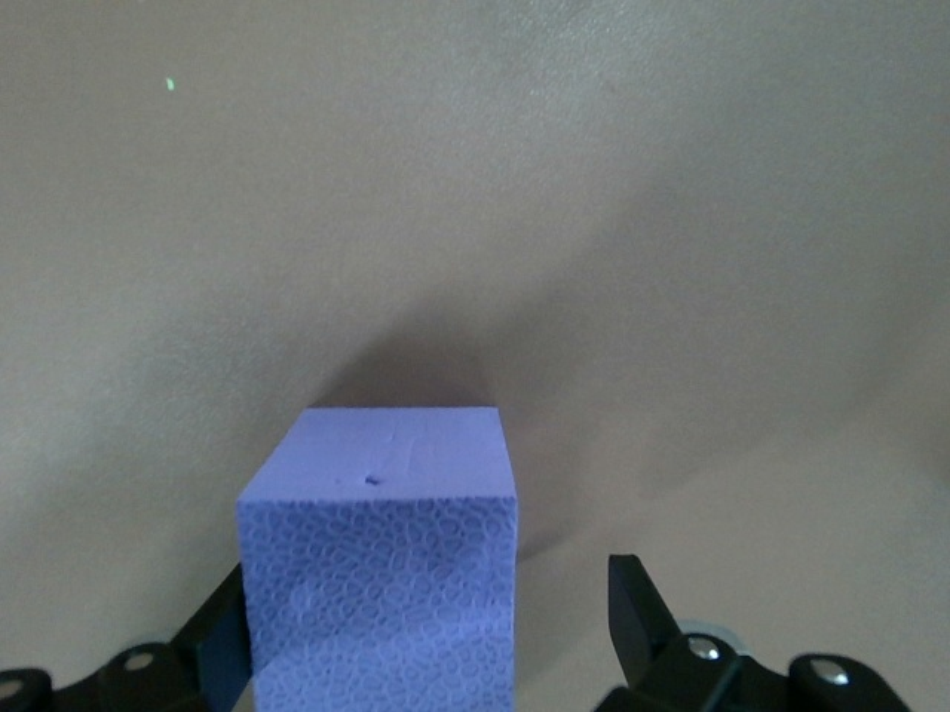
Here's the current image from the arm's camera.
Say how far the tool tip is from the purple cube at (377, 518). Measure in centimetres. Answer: 5.8 centimetres
